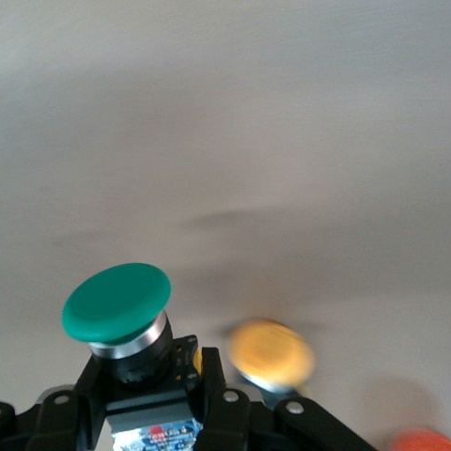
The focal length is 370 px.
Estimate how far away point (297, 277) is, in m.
0.194
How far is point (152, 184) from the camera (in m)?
0.174
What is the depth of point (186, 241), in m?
0.188
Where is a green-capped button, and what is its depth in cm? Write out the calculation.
Position in the image: (121, 300)
Opposite edges: (64, 328), (167, 277)
Apparent size = √((167 - 64)² + (328 - 277)²) = 115 px
Physical size ≈ 3.6 cm
Depth = focal length × physical size / apparent size = 370 × 3.6 / 115 = 11.6 cm
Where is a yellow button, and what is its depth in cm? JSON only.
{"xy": [272, 356], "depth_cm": 18.9}
